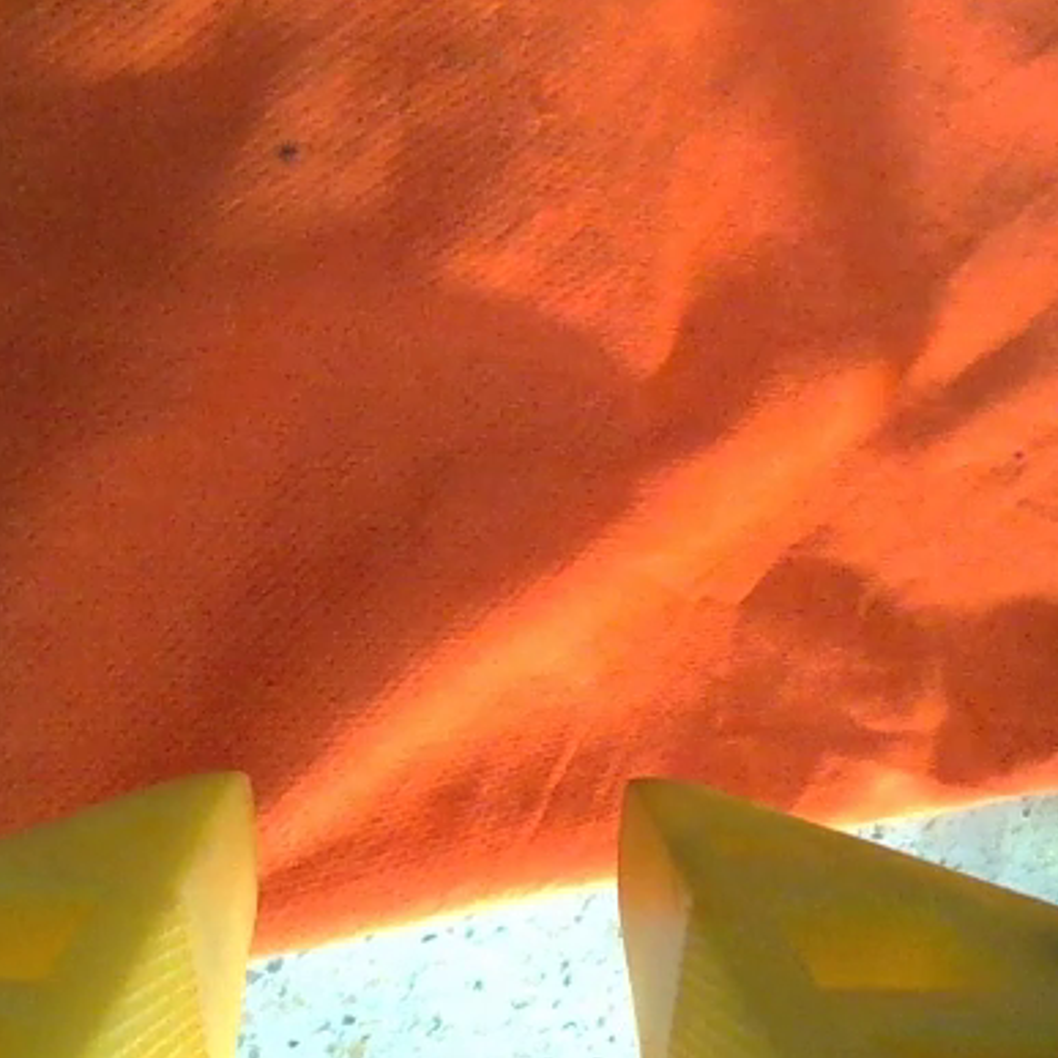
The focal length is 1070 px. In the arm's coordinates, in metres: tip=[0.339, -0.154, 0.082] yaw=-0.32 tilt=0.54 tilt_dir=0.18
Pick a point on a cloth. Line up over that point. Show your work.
Cloth: pixel (504, 307)
Going straight down, the gripper lands at: (215, 590)
Gap right in the picture ≈ 0.047 m
Gap up in the picture ≈ 0.039 m
Picture right, in the arm's axes = (cos(yaw), sin(yaw)) = (cos(-0.32), sin(-0.32)) = (0.949, -0.315)
Picture up, in the arm's axes = (-sin(yaw), cos(yaw)) = (0.315, 0.949)
Move = gap right × picture right + gap up × picture up = 0.047 × (0.949, -0.315) + 0.039 × (0.315, 0.949) = (0.057, 0.022) m
Goal = tip + move = (0.339, -0.154) + (0.057, 0.022) = (0.396, -0.132) m
Distance to move = √(0.057² + 0.022²) = 0.061 m
Already lined up (within 0.02 m)? 0.061 ≥ 0.02, so no
